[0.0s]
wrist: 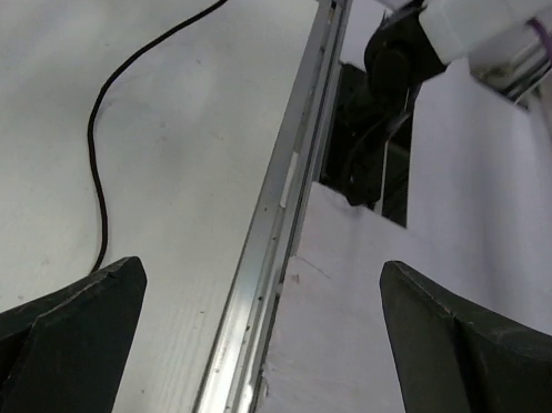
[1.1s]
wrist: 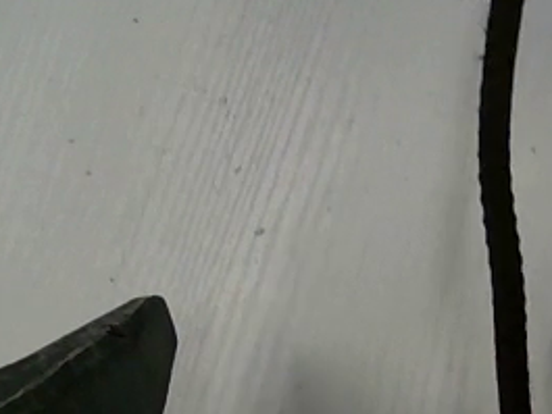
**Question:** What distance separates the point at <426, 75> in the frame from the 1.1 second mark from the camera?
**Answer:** From the lens, the point at <426, 75> in the frame from the 1.1 second mark is about 0.18 meters away.

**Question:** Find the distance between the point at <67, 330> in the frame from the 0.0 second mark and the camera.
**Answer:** Relative to the camera, the point at <67, 330> in the frame from the 0.0 second mark sits at a depth of 0.10 meters.

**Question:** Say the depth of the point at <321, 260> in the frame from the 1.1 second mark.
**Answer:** The point at <321, 260> in the frame from the 1.1 second mark has a depth from the camera of 0.18 meters.

